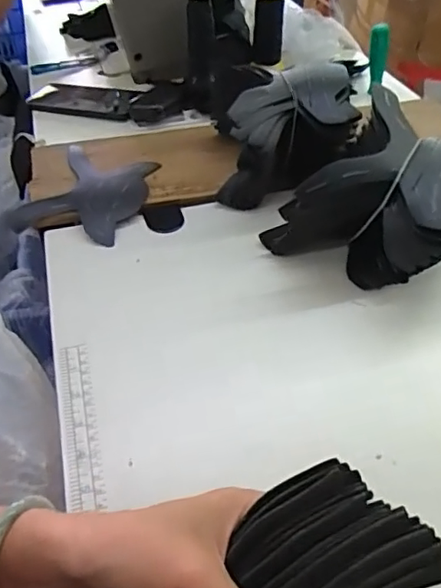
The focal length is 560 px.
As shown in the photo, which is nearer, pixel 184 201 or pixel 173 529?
pixel 173 529

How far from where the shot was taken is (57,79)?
0.911 meters

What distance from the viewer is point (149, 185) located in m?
0.637

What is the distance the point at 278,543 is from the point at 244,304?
27.7cm

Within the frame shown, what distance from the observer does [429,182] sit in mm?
478

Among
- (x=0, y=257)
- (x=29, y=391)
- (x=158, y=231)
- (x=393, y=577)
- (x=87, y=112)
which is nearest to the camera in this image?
(x=393, y=577)

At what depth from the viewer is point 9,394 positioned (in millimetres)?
430

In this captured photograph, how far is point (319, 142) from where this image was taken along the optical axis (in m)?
0.601

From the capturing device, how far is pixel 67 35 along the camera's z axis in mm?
1064

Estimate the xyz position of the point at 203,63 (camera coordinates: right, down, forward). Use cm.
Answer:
(-2.6, -35.0, 84.0)

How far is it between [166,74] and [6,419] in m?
0.645

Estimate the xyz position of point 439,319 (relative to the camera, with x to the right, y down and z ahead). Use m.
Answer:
(0.196, 0.022, 0.505)

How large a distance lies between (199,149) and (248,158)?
15.3cm

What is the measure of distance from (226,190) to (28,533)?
432mm

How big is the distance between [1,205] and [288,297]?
672mm

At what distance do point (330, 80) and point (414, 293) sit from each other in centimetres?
26.7

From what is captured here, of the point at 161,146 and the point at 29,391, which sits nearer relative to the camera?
the point at 29,391

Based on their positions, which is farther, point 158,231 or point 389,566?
point 158,231

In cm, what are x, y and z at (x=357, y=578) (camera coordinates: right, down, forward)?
(5.6, 11.7, 23.5)

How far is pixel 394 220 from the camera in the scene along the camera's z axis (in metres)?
0.487

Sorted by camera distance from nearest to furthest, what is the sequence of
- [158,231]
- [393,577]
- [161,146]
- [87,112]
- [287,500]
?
[393,577] < [287,500] < [158,231] < [161,146] < [87,112]

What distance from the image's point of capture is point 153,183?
63.7 centimetres

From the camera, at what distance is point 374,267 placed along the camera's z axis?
0.513 meters
